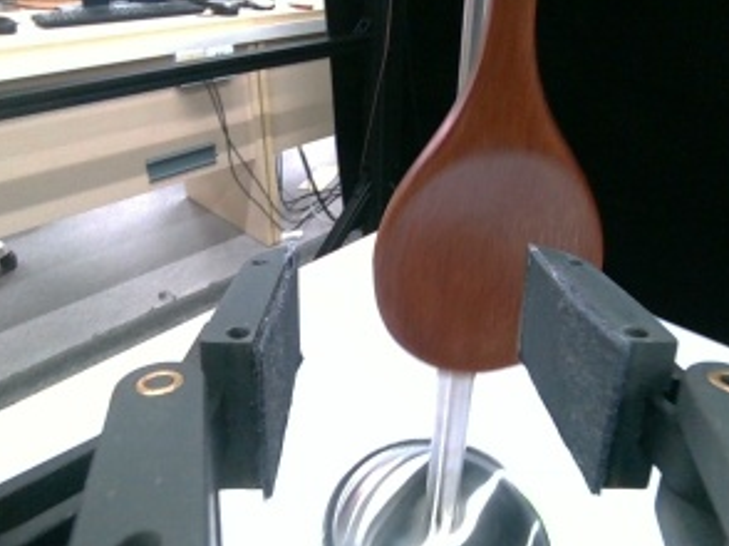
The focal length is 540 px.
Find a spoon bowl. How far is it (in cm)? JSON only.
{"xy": [484, 246], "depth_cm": 17.1}
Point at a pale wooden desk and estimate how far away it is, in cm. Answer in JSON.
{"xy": [13, 172], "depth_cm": 120.4}
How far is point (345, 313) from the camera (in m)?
0.553
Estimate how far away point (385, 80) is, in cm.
127.1
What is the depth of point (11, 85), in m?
1.101
